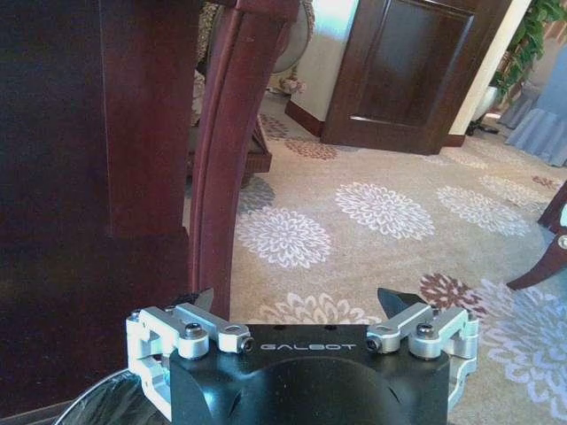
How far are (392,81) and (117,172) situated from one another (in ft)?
5.09

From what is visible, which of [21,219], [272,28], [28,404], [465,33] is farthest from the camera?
[465,33]

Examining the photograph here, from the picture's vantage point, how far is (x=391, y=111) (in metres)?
1.91

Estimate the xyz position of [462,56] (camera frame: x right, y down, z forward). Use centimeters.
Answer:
(97.5, -84.4, 182.7)

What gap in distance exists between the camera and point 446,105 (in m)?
1.97

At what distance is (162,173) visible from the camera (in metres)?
0.81

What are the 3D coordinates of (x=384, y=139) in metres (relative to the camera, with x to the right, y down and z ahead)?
(0.604, -0.432, 1.984)

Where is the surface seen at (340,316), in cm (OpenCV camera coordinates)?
(14.9, 24.9, 84.6)

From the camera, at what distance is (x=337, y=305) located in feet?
2.84

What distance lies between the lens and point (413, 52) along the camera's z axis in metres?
1.75

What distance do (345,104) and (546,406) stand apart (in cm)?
149.8

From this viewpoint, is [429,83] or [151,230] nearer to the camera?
[151,230]

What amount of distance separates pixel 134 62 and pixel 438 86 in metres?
1.75

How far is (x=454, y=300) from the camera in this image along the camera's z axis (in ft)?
3.21

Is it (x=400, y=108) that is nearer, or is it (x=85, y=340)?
(x=85, y=340)

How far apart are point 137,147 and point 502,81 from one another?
113.33 inches

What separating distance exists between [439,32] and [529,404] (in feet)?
5.53

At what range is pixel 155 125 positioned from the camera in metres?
0.75

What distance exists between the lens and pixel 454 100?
1975mm

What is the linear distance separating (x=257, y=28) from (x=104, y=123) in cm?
47.7

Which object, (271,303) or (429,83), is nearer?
(271,303)

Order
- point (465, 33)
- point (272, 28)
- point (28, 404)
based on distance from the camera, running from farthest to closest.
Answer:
point (465, 33), point (28, 404), point (272, 28)

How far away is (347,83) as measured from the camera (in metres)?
1.77
